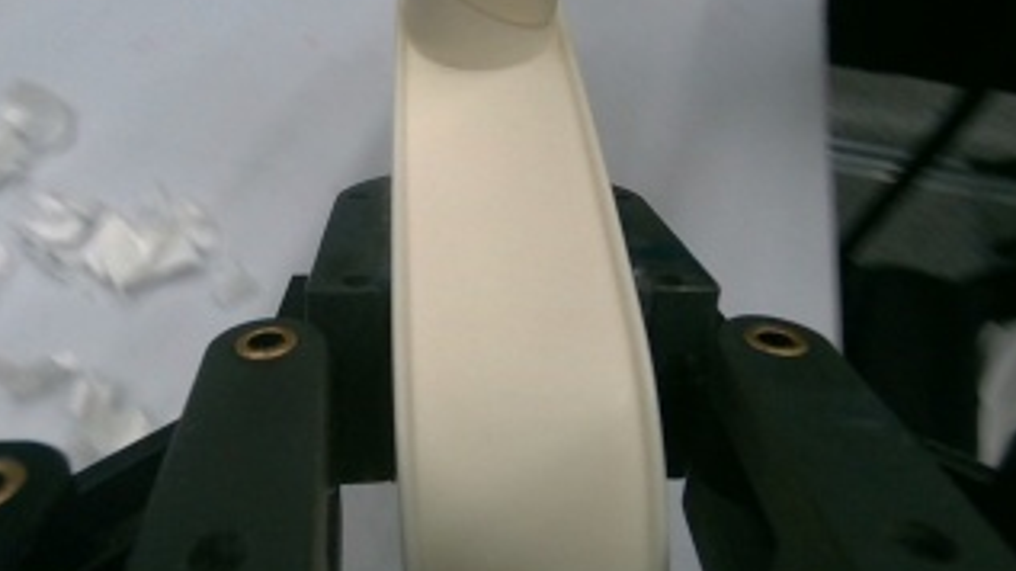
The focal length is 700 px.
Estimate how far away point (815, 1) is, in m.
0.358
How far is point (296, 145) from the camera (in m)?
0.290
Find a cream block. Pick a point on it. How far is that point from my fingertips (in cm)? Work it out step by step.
Where the fingertips would meet: pixel (479, 252), depth ≈ 10.8 cm
Cream block: pixel (524, 428), depth ≈ 7.1 cm
Forward = object depth − fingertip depth = 7.1 − 10.8 = -3.7 cm
Right of the fingertips ≈ 0.3 cm
Down from the fingertips ≈ 1.9 cm
Straight-line distance = √(forward² + right² + down²) = √((-3.7)² + 0.3² + 1.9²) = 4.2 cm
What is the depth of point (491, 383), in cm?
7.3
